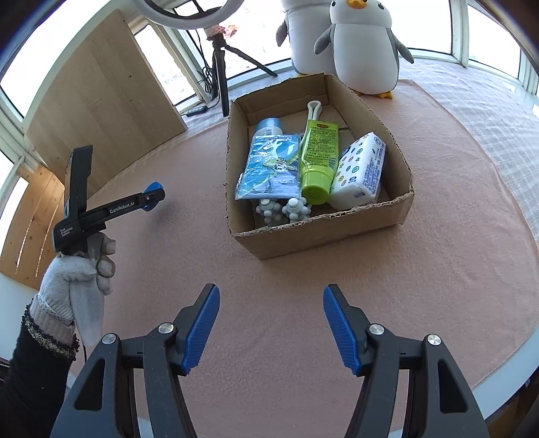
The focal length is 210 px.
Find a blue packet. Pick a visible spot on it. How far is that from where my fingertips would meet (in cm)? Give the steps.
Where the fingertips would meet: at (272, 291), depth ≈ 12.9 cm
Blue packet: at (270, 175), depth ≈ 19.6 cm
Forward = object depth − fingertip depth = 19.6 − 12.9 = 6.7 cm
Right of the fingertips ≈ -0.1 cm
Down from the fingertips ≈ -9.3 cm
Total distance = √(forward² + right² + down²) = √(6.7² + (-0.1)² + (-9.3)²) = 11.5 cm
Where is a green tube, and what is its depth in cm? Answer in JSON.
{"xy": [319, 160], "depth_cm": 20.3}
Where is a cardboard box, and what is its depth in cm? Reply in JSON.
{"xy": [285, 101], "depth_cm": 29.5}
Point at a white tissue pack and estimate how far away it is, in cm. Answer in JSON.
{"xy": [356, 183], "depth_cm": 15.5}
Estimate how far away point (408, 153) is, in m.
0.218
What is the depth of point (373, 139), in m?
0.170
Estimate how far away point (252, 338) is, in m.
0.188
